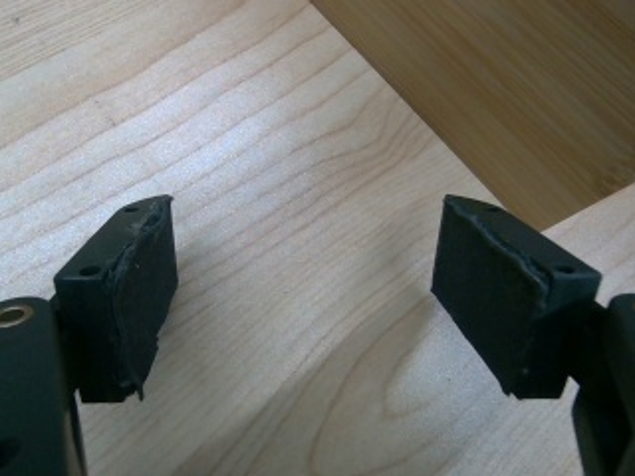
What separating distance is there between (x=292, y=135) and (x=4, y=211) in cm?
7.7

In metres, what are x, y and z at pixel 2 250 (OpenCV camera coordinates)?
(-0.075, 0.003, 0.096)

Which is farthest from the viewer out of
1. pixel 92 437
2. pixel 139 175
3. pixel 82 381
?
pixel 139 175

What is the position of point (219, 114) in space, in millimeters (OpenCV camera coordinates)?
(-28, -35, 119)

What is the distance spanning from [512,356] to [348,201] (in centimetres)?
5.6

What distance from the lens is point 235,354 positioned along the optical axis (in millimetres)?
99

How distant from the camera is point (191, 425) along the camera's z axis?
0.301 feet

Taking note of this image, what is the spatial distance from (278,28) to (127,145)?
0.060 m

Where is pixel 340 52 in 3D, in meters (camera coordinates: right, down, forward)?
(0.007, -0.057, 0.134)

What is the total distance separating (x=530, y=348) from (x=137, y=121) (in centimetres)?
10.6

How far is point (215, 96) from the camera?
121 mm

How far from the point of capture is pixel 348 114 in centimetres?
12.6

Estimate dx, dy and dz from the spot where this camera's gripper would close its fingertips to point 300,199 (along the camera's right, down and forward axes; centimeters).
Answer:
(-0.4, -1.2, 0.2)

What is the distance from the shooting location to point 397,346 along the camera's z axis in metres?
0.106

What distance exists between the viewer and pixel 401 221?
11.8 cm

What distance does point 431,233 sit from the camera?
0.387 feet

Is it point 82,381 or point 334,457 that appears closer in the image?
point 82,381

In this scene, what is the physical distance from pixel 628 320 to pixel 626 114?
4.3 centimetres

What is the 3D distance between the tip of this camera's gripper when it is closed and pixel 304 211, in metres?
0.010

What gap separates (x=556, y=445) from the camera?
0.346 feet

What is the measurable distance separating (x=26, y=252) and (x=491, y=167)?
120 mm

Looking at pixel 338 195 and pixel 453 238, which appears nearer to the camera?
pixel 453 238

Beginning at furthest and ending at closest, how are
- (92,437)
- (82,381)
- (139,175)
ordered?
(139,175)
(92,437)
(82,381)

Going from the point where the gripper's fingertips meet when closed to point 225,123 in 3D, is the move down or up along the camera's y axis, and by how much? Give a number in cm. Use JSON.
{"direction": "up", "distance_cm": 3.4}

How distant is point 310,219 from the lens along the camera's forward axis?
0.113 metres

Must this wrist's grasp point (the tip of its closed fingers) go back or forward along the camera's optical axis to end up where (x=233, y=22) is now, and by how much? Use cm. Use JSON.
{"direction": "forward", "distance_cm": 1.9}
